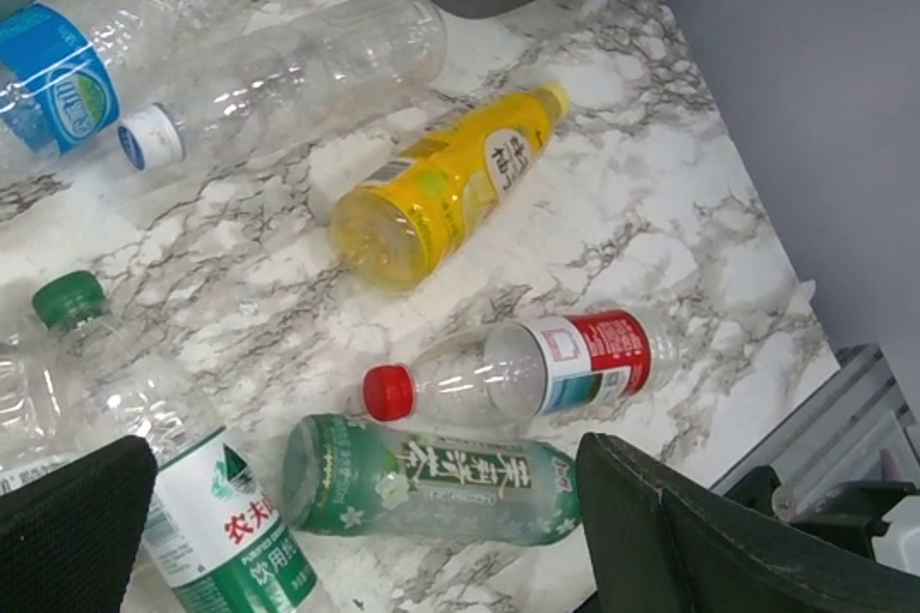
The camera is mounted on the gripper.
<question>For the yellow bottle, is its width over 13 cm?</question>
<answer>no</answer>
<question>i need the depth for the yellow bottle</question>
<answer>41.0 cm</answer>
<question>Estimate how far the green label at (244, 596) lies from the yellow bottle at (410, 214) in the physical scene.</question>
<answer>21.5 cm</answer>
<question>distance camera the green label at (244, 596)</question>
<answer>34.2 cm</answer>
